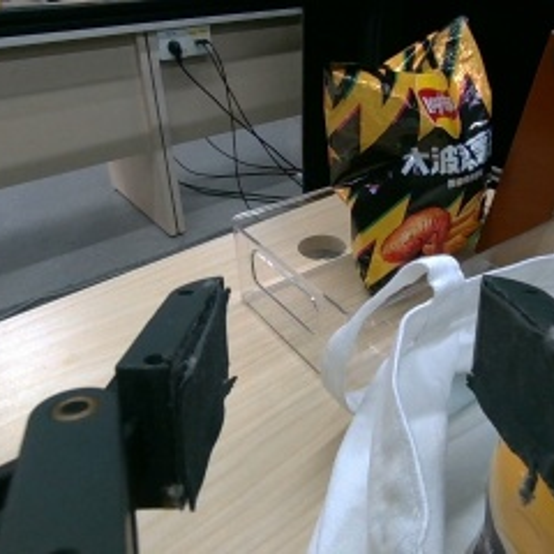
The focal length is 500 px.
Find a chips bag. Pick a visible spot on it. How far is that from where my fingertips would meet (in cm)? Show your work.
Where the fingertips would meet: at (354, 310), depth ≈ 11.4 cm
Chips bag: at (407, 109), depth ≈ 35.8 cm
Ahead = object depth − fingertip depth = 35.8 − 11.4 = 24.4 cm
Right of the fingertips ≈ 5.9 cm
Down from the fingertips ≈ -12.7 cm
Distance = √(ahead² + right² + down²) = √(24.4² + 5.9² + (-12.7)²) = 28.1 cm
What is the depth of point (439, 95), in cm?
37.5
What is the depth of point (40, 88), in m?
1.32
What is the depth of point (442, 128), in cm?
36.8
